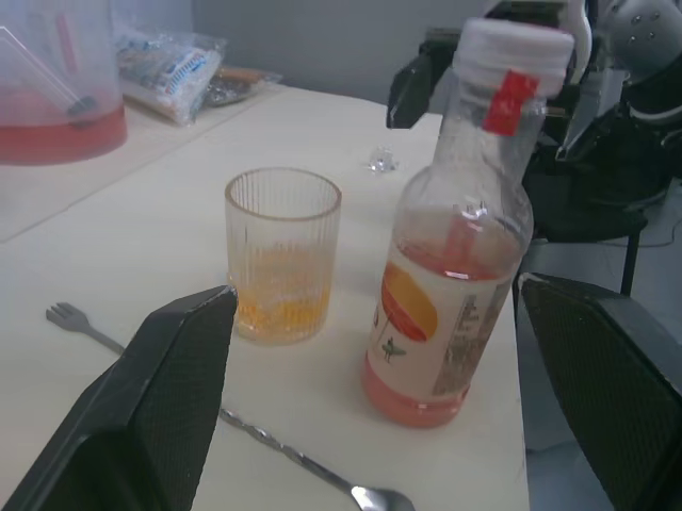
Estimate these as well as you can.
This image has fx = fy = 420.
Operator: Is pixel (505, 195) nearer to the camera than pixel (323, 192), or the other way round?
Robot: pixel (505, 195)
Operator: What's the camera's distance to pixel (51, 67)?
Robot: 385 millimetres
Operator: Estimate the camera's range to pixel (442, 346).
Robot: 204 millimetres
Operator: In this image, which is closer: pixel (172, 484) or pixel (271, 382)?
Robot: pixel (172, 484)
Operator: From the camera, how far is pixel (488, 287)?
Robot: 184 millimetres
